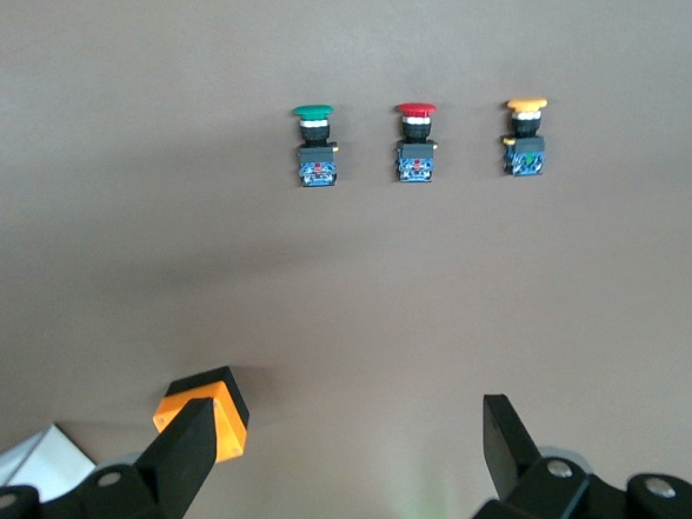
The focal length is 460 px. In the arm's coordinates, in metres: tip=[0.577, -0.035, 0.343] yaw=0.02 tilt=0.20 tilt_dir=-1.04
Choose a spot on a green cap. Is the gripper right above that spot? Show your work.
Green cap: at (310, 112)
Going straight down, the gripper lands at: (334, 203)
Error right in the image ≈ -0.020 m
Error up in the image ≈ 0.095 m
Image right, in the arm's axes = (cos(yaw), sin(yaw)) = (cos(0.02), sin(0.02)) = (1.000, 0.020)
Image up, in the arm's axes = (-sin(yaw), cos(yaw)) = (-0.020, 1.000)
Move = error right · image right + error up · image up = -0.020 · (1.000, 0.020) + 0.095 · (-0.020, 1.000) = (-0.022, 0.095) m
New position = tip + move = (0.577, -0.035) + (-0.022, 0.095) = (0.555, 0.060) m
Distance to move = √((-0.022)² + 0.095²) = 0.098 m
Lined up (within 0.02 m)? 0.098 ≥ 0.02, so no
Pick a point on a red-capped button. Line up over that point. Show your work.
Red-capped button: at (412, 110)
Going straight down, the gripper lands at: (334, 203)
Error right in the image ≈ 0.078 m
Error up in the image ≈ 0.096 m
Image right, in the arm's axes = (cos(yaw), sin(yaw)) = (cos(0.02), sin(0.02)) = (1.000, 0.020)
Image up, in the arm's axes = (-sin(yaw), cos(yaw)) = (-0.020, 1.000)
Move = error right · image right + error up · image up = 0.078 · (1.000, 0.020) + 0.096 · (-0.020, 1.000) = (0.076, 0.098) m
New position = tip + move = (0.577, -0.035) + (0.076, 0.098) = (0.653, 0.063) m
Distance to move = √(0.076² + 0.098²) = 0.124 m
Lined up before moving (within 0.02 m)? 0.124 ≥ 0.02, so no
